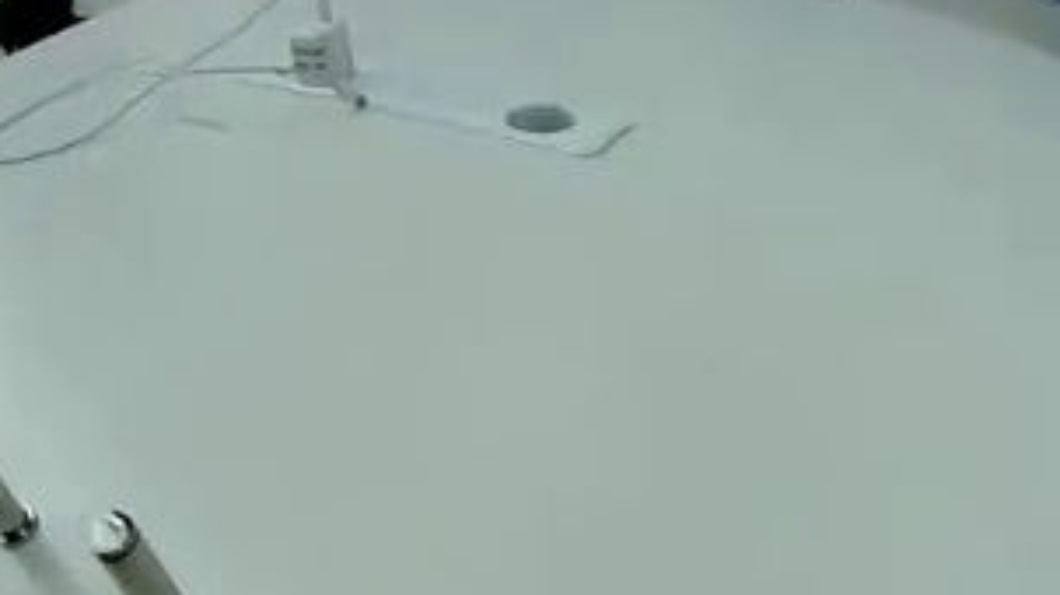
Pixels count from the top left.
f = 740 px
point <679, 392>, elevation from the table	0.000 m
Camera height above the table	0.174 m
